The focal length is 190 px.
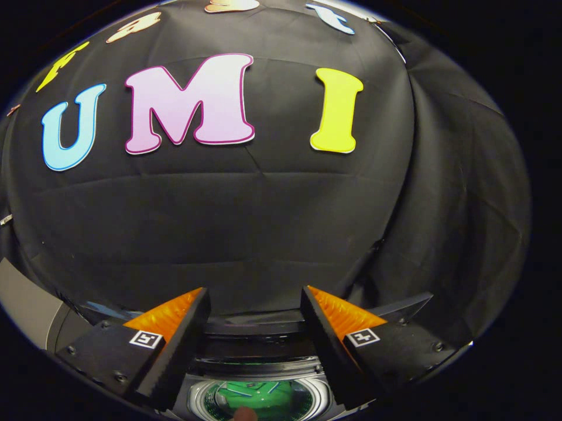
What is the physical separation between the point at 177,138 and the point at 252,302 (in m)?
0.689

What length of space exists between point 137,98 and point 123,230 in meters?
0.457

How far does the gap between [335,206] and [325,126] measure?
0.272m

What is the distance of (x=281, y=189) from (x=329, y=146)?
196 mm

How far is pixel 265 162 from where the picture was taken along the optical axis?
47.8 centimetres

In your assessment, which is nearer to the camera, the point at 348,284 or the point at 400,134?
the point at 400,134

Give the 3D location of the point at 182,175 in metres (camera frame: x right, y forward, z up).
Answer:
(-0.249, 0.438, 0.108)

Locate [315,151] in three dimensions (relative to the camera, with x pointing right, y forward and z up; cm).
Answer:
(9.6, 49.5, 18.5)

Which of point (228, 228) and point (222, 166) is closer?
point (222, 166)

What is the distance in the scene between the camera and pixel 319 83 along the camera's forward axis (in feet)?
1.353

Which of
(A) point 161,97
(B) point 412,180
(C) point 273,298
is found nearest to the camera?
(A) point 161,97

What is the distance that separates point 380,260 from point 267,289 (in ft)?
1.559

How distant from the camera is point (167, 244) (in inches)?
19.47

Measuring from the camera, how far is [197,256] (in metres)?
0.533

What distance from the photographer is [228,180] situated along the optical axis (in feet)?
1.556

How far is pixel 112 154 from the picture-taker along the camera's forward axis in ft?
1.158

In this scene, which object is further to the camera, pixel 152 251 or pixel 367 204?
pixel 367 204

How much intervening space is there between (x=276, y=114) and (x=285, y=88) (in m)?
0.094

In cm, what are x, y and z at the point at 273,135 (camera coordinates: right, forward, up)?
(-1.4, 45.3, 21.9)

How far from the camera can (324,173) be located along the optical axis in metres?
0.526

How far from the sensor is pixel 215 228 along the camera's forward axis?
1.686ft

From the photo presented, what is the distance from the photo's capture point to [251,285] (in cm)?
62.4

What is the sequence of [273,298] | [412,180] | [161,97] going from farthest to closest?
1. [273,298]
2. [412,180]
3. [161,97]
